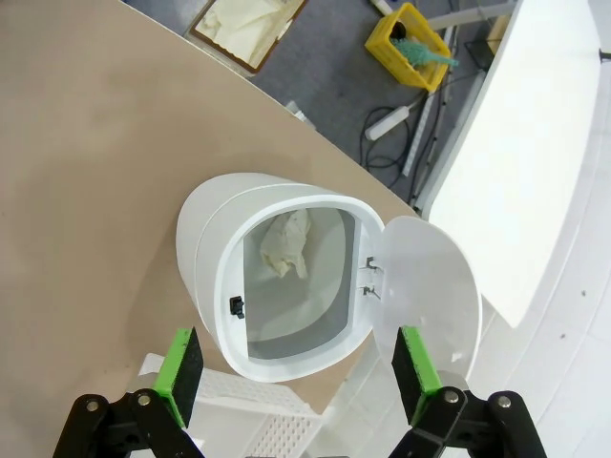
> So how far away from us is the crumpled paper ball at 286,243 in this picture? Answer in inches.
12.9 in
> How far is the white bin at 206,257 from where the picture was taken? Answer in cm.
20.5 cm
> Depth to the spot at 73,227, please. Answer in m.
0.253 m
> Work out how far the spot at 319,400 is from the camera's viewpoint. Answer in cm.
45.8 cm
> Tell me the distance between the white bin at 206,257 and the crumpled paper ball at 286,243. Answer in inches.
5.1 in
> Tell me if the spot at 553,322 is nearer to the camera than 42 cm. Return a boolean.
false
